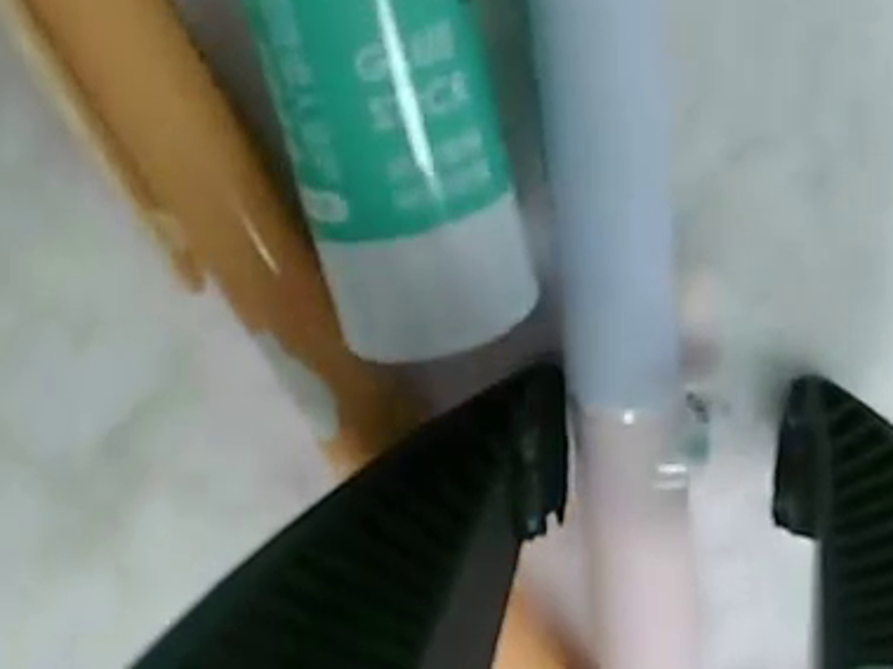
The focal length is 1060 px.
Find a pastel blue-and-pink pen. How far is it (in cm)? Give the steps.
Pixel: (604, 154)
Opposite edges: (557, 251), (672, 240)
Size in the image = √((672 - 557)² + (251 - 240)²) = 116 px
Real size ≈ 1.2 cm
Distance from the camera = focal length · real size / size in the image = 1060 · 1.2 / 116 = 11.0 cm
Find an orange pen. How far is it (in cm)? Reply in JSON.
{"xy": [137, 133], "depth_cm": 10.4}
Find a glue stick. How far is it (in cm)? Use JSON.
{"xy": [361, 10], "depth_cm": 9.2}
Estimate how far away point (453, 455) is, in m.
0.11
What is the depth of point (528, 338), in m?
0.13
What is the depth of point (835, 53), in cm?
11.4
